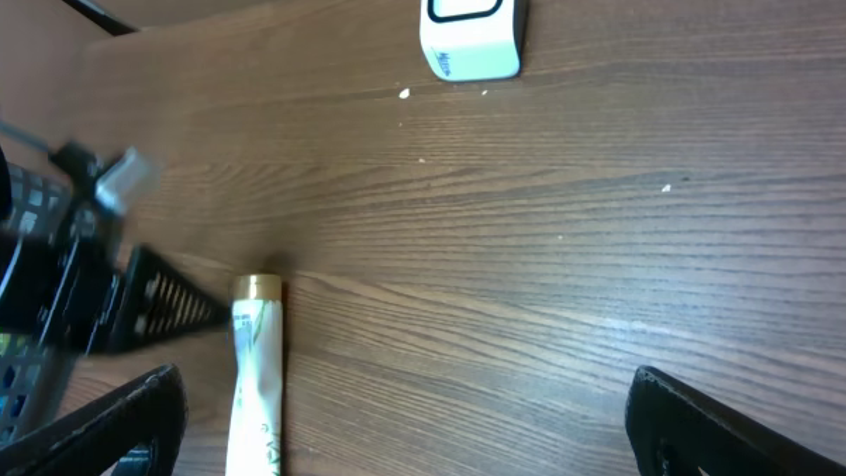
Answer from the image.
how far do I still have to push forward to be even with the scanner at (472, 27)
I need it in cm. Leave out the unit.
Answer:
36.7
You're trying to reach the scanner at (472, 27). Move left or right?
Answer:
right
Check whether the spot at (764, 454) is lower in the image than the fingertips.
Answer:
yes
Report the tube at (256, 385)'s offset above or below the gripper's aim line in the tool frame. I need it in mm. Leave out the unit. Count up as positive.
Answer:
-243
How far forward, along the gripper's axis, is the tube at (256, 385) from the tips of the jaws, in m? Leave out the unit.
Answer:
0.252
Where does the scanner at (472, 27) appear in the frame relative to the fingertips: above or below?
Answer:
above
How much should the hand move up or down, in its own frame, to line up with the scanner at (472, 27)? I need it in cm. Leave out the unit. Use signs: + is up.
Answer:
6.2
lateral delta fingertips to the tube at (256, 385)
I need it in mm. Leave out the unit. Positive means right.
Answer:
-139
